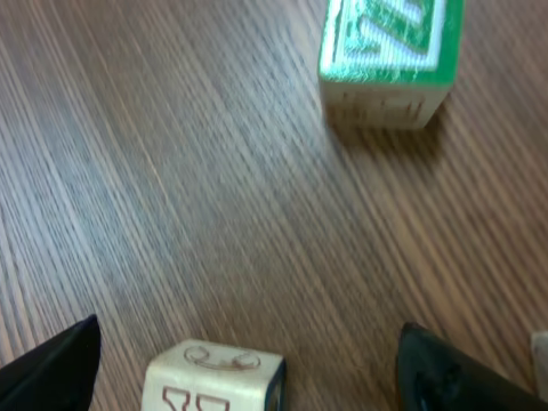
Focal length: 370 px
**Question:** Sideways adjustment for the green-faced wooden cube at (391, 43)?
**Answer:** right 3.2 centimeters

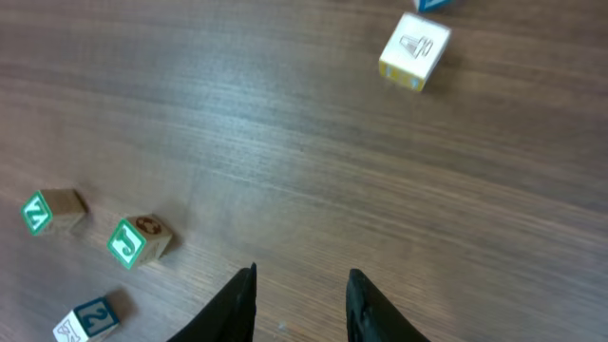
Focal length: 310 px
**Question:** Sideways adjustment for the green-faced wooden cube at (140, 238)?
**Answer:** left 12.3 centimeters

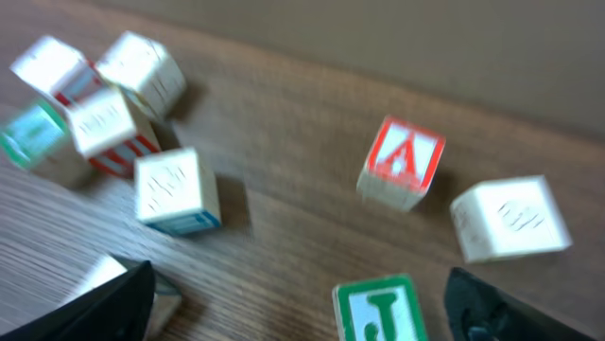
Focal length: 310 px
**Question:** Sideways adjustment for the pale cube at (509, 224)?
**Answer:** right 8.8 centimeters

